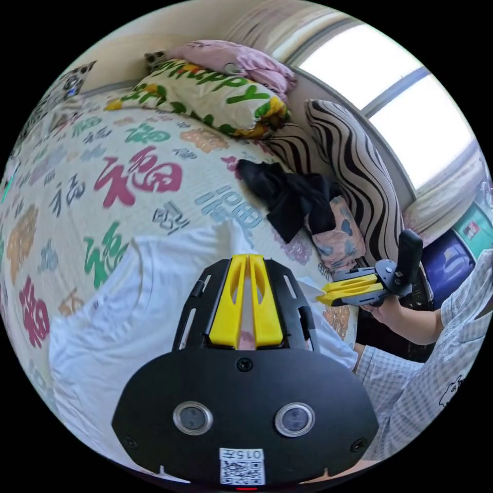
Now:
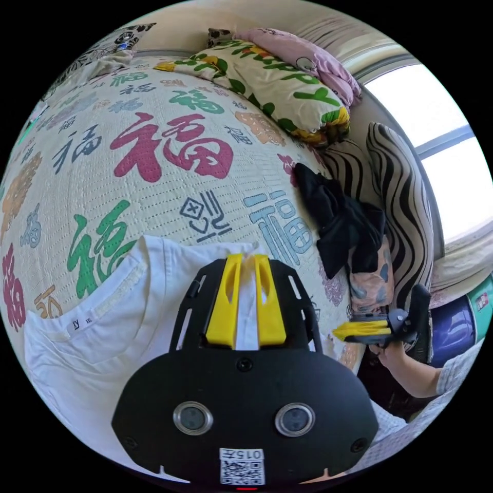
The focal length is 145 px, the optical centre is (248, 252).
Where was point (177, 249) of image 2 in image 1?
[156, 241]
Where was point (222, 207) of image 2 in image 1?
[181, 209]
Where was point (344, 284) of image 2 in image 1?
[308, 247]
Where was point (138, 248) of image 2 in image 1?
[132, 246]
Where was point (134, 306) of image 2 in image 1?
[134, 282]
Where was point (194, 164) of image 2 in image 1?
[155, 186]
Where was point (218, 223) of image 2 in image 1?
[179, 220]
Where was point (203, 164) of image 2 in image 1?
[161, 184]
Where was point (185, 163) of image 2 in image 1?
[148, 187]
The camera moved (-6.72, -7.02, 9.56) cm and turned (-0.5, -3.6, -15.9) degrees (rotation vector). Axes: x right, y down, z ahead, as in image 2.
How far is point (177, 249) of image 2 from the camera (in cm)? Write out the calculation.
In image 1: (156, 241)
Lens distortion: too large to triangulate
Depth by eye ≈ 17.4 cm
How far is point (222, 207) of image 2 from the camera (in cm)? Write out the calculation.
In image 1: (181, 209)
Lens distortion: too large to triangulate
Depth by eye ≈ 24.4 cm
